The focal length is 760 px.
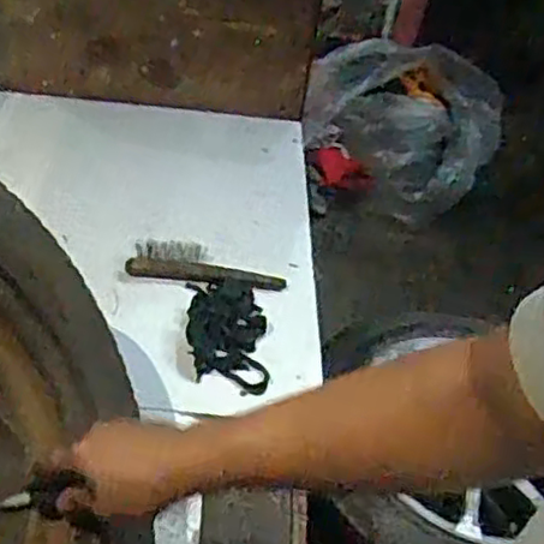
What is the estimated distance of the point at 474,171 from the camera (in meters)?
2.038

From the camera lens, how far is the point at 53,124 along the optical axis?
111.1 centimetres

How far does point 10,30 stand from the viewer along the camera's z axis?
46.11 inches

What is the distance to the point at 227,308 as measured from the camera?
3.106ft

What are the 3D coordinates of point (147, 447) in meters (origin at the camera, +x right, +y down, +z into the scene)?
(-0.092, 0.128, 0.553)

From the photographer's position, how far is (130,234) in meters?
1.025

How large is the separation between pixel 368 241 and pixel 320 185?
8.70 inches

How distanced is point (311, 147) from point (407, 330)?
0.726m

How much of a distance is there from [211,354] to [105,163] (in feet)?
1.212

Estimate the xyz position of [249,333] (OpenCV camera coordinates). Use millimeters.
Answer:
(-29, 74, 930)

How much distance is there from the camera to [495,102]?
2.005 meters

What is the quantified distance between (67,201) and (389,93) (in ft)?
3.990

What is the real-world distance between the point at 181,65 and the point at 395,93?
88.1 centimetres

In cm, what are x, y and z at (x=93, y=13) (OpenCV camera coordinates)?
(-28.4, -41.3, 117.6)

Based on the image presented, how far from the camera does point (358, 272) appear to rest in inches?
85.17

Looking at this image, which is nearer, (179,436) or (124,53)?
(179,436)

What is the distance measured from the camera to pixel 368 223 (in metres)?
2.073

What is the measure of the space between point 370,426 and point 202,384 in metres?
0.410

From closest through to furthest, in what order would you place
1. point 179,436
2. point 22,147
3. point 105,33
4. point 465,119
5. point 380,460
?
point 380,460 < point 179,436 < point 22,147 < point 105,33 < point 465,119

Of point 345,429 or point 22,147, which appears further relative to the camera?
point 22,147

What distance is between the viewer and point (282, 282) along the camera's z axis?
1008mm

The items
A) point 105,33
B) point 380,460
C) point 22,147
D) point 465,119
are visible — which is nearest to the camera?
point 380,460
